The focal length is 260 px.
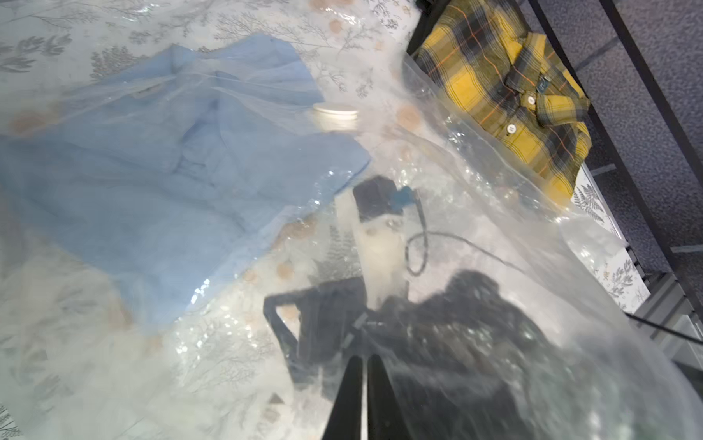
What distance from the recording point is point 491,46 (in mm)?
399

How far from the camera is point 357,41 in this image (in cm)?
37.7

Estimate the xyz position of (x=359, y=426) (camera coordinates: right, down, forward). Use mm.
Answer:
(2, 48, 65)

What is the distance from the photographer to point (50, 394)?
23.8cm

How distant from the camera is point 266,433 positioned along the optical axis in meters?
0.27

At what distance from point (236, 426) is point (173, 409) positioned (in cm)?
6.1

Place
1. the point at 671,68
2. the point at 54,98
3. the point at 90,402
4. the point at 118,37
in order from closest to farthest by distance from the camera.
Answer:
the point at 90,402
the point at 54,98
the point at 118,37
the point at 671,68

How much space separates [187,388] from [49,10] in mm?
395

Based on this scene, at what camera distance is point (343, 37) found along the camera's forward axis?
372 millimetres

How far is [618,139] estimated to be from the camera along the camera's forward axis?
1.492ft

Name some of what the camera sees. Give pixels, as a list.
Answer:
- vacuum bag (489, 217)
- round white valve cap (334, 113)
- blue shirt (166, 168)

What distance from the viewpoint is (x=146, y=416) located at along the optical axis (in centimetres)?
25.1

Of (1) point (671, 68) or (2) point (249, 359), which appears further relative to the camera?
(1) point (671, 68)

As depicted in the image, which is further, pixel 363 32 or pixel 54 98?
pixel 363 32

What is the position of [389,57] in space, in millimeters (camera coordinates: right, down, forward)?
(57, -226, 387)

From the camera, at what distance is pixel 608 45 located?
420 millimetres

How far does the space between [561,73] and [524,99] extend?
0.10m

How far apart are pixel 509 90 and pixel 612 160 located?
0.890 ft
